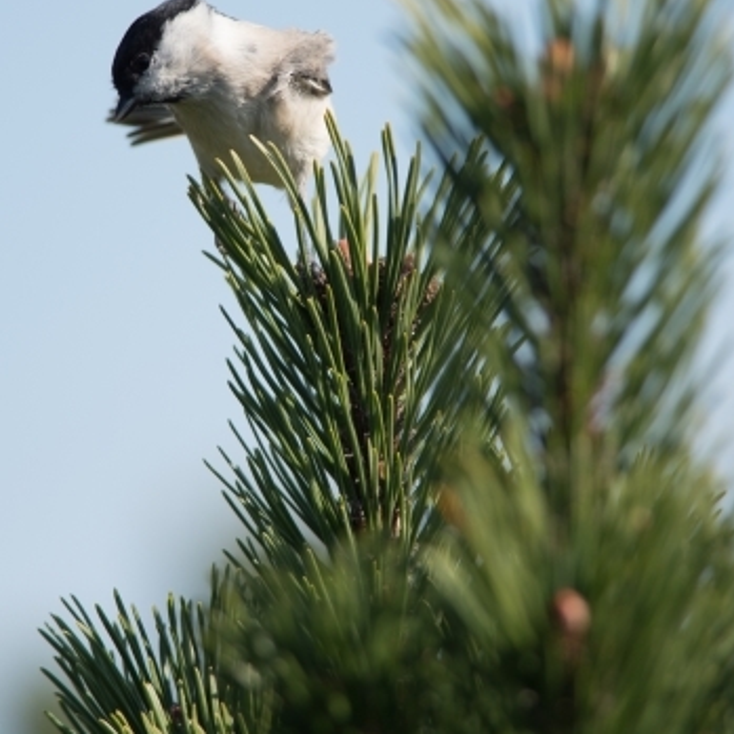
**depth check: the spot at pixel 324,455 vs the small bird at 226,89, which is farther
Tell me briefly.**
The small bird at 226,89, I'd say.

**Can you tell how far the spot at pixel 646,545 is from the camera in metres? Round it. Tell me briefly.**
0.21 m from the camera.

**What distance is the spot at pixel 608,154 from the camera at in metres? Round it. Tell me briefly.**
The camera is 0.21 m from the spot at pixel 608,154.

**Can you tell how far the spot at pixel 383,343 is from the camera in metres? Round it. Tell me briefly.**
Roughly 0.25 m.

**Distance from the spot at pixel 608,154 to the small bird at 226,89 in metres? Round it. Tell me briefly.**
That's roughly 0.23 m.

